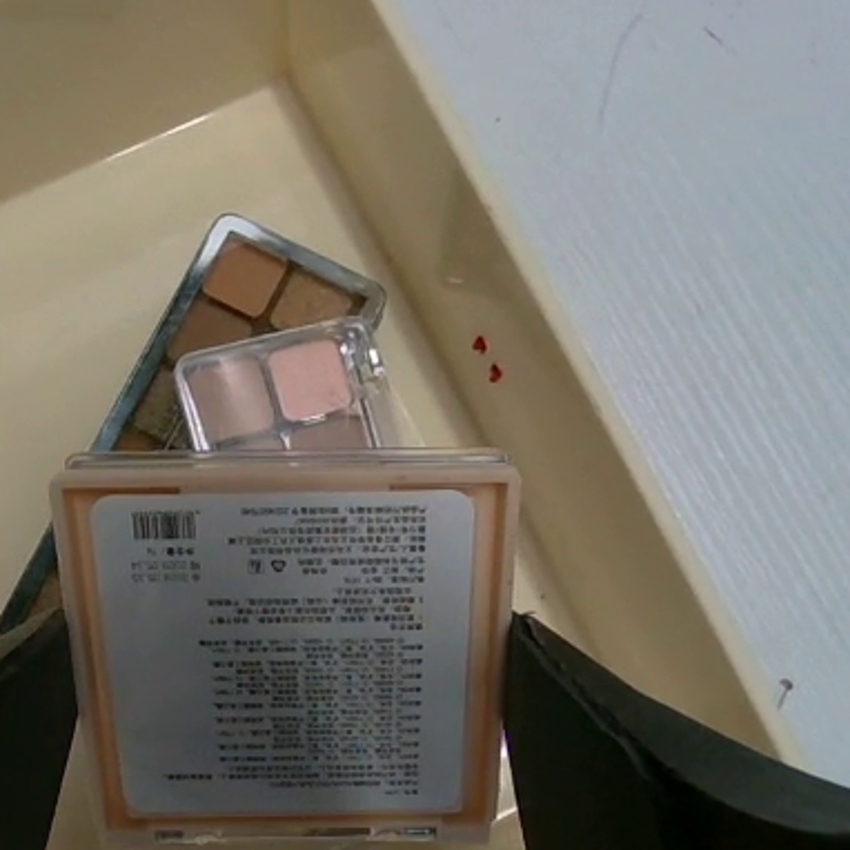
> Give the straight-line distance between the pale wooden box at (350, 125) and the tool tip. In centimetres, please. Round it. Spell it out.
Fifteen centimetres.
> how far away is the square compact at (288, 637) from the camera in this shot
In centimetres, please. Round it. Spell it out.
Fourteen centimetres.
